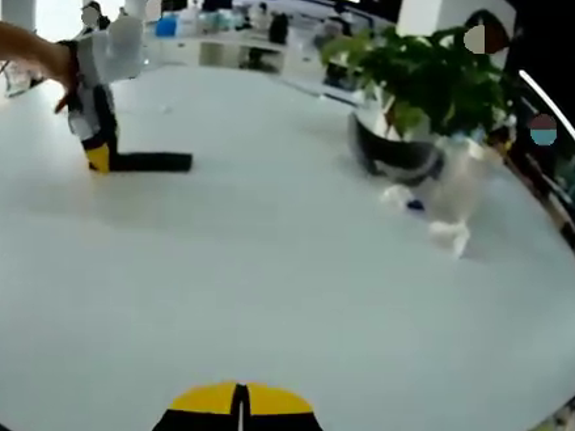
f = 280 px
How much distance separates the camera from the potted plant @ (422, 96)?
40.1 cm
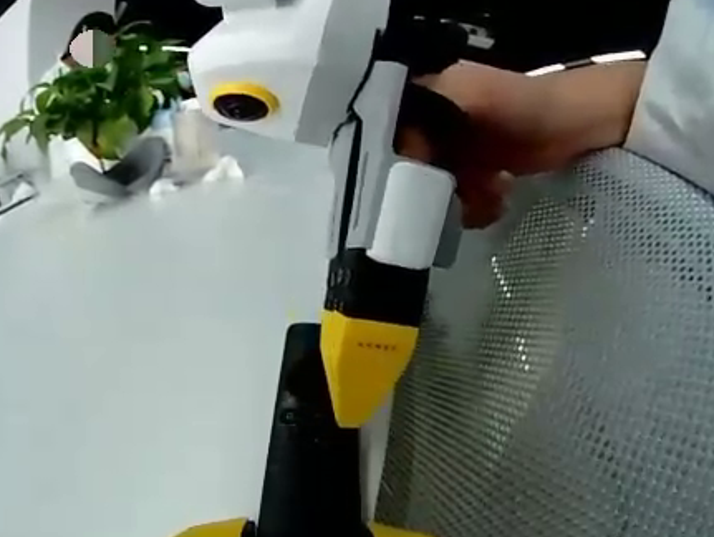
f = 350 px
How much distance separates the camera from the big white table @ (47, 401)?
13.3 cm
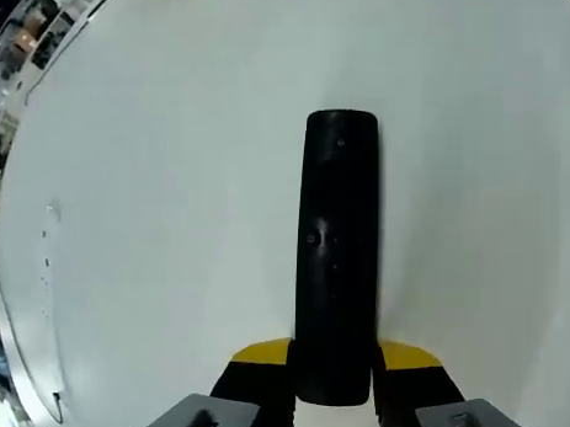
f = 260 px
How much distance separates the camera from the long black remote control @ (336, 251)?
11.0 cm
